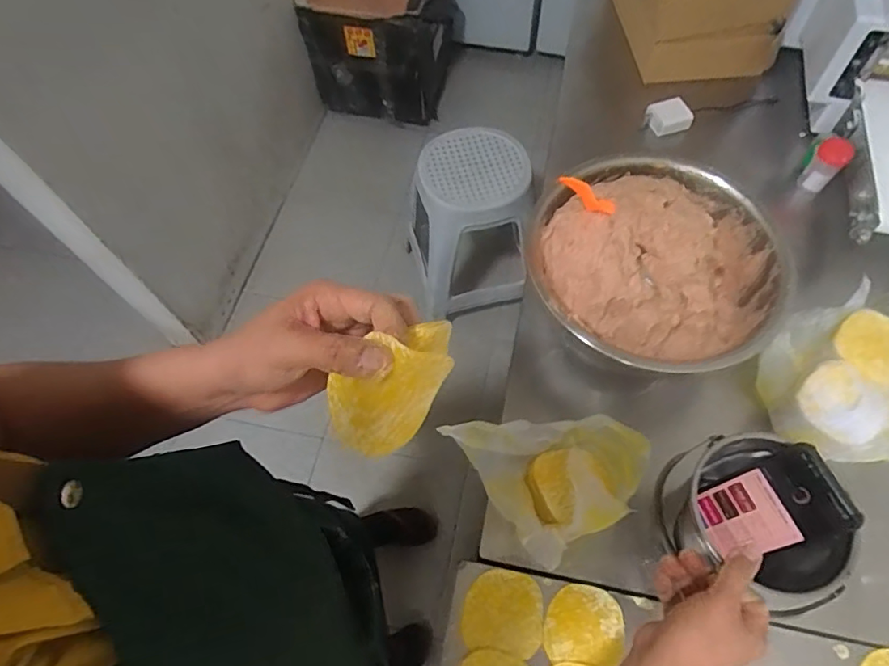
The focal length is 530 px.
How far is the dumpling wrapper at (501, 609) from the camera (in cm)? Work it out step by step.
Opposite edges: (501, 569), (501, 652)
Real size ≈ 8.4 cm
Size in the image = 652 − 569 = 83 px
Depth = focal length × real size / size in the image = 530 × 8.4 / 83 = 53.6 cm
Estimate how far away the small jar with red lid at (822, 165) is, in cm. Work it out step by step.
Opposite edges: (848, 139), (800, 188)
Real size ≈ 9.7 cm
Size in the image = √((848 − 800)² + (188 − 139)²) = 69 px
Depth = focal length × real size / size in the image = 530 × 9.7 / 69 = 74.5 cm
